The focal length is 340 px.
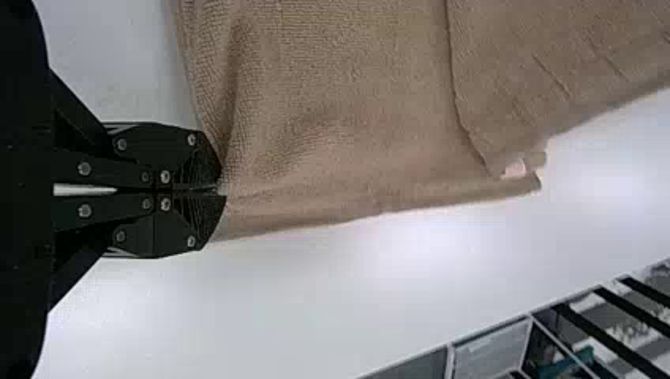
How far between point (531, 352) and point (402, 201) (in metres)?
2.368

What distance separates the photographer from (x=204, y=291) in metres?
0.254

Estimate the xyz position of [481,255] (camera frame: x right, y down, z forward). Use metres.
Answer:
(0.148, 0.070, 0.359)

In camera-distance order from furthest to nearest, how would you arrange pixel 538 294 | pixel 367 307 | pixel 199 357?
pixel 538 294 → pixel 367 307 → pixel 199 357

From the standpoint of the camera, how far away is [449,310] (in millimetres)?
371

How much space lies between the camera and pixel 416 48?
0.818 ft

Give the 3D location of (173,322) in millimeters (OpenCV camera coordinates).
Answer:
(-124, 100, 253)

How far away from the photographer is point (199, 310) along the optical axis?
10.14 inches

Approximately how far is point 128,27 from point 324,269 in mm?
213

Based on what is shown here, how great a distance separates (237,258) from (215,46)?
146 millimetres

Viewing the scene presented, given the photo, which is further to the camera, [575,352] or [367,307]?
[575,352]

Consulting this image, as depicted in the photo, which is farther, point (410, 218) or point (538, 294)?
point (538, 294)

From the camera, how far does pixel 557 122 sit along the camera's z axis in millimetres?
305

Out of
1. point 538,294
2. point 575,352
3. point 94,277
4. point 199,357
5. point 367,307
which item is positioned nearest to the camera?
point 94,277

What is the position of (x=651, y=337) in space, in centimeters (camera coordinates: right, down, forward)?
(262.8, 125.8, 287.9)

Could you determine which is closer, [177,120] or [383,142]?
[177,120]

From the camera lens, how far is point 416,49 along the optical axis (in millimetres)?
250

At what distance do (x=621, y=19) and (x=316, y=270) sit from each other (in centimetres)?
34.7

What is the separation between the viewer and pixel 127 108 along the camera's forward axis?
0.196 m

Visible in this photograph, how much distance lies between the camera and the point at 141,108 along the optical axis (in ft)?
0.652

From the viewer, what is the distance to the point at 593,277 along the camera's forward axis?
466 mm

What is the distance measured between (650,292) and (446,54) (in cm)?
195.2
